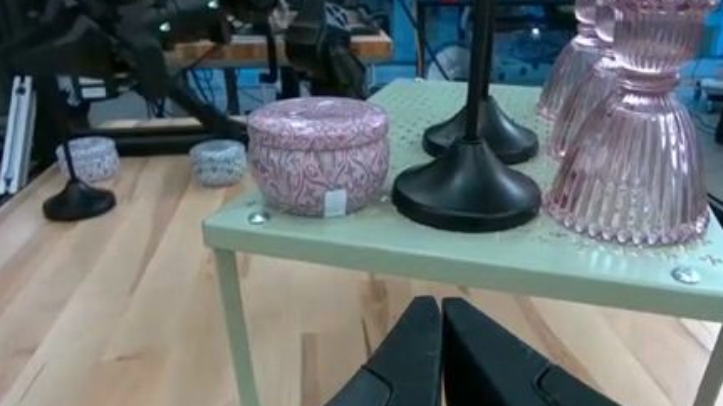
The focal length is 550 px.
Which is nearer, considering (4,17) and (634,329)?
(634,329)

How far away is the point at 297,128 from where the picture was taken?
22.1 cm

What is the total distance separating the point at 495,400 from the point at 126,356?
355mm

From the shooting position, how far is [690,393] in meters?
0.314

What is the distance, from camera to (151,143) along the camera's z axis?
0.749 meters

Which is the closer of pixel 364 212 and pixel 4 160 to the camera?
pixel 364 212

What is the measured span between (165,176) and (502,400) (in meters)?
0.655

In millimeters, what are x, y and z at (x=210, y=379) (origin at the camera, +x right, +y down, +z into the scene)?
(-94, 111, 345)

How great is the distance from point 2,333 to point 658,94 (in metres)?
0.435

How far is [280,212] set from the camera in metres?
0.244

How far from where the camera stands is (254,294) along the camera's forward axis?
43.4 centimetres

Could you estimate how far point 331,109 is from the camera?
0.799ft

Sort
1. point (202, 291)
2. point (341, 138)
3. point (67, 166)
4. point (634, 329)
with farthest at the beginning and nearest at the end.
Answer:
point (67, 166) → point (202, 291) → point (634, 329) → point (341, 138)

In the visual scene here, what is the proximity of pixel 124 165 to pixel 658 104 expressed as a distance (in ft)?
2.126

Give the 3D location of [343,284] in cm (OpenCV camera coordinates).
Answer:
(-1.4, 6.6, 44.3)

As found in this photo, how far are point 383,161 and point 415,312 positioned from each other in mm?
151

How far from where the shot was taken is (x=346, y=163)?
0.743 feet

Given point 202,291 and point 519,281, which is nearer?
point 519,281

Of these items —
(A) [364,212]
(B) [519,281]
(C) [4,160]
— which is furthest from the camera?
(C) [4,160]

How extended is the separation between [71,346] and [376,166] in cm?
27.3

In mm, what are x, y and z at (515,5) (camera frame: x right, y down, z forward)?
(1261, -1599, 4473)

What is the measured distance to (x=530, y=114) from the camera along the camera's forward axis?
0.394 m

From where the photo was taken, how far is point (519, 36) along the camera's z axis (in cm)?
464.0
